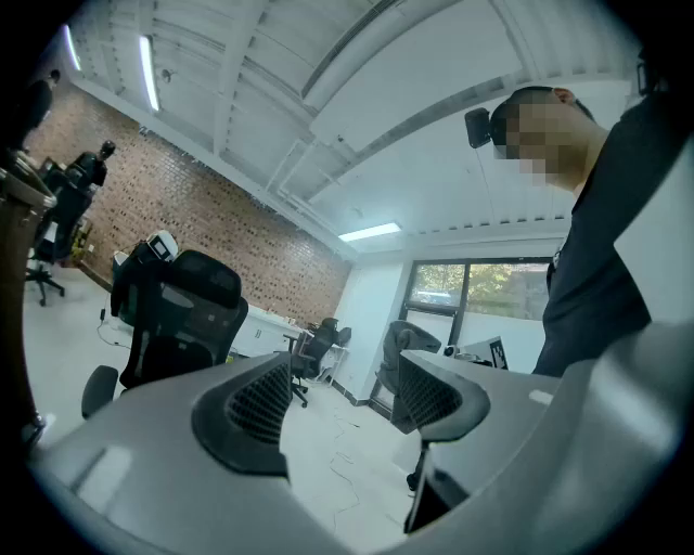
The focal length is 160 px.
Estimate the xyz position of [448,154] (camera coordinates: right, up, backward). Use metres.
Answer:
(0.961, 1.145, -1.199)

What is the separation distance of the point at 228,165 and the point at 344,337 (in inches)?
139.30

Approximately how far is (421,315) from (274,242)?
8.872 feet

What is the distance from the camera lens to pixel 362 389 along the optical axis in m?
2.158

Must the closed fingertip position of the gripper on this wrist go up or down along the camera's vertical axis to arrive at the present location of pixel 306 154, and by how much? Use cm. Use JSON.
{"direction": "up", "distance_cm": 135.1}

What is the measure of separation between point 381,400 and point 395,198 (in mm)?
3006

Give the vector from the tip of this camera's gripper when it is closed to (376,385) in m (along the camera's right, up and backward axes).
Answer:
(0.468, -1.716, -2.194)

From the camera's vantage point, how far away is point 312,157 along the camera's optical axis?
5.968ft

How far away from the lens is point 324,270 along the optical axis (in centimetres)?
327.8

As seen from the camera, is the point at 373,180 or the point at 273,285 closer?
the point at 373,180

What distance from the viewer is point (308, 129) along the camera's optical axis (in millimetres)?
1444

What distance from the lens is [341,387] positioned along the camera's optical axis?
2.411 meters

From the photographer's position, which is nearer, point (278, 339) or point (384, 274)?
point (278, 339)

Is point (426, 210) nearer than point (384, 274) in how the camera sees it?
Yes

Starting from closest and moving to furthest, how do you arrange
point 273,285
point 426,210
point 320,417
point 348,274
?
point 320,417, point 426,210, point 273,285, point 348,274

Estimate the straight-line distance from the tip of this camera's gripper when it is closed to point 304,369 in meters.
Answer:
1.939

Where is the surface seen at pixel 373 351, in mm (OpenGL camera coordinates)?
(404, -1176, -2343)

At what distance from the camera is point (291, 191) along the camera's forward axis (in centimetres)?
229.2

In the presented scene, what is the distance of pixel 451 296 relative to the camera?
2.169 metres

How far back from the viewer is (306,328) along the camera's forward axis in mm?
3014

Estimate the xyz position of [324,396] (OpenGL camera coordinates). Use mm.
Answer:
(-329, -1802, -2090)

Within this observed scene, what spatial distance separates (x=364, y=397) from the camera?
7.142 ft

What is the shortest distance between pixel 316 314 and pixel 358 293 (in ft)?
3.083

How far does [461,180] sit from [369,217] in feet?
4.913

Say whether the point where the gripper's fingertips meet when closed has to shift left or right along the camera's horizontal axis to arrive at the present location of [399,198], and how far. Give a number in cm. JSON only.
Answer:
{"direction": "right", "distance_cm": 69.4}

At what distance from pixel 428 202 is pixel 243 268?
111.60 inches

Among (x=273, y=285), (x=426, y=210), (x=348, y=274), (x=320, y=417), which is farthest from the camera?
(x=348, y=274)
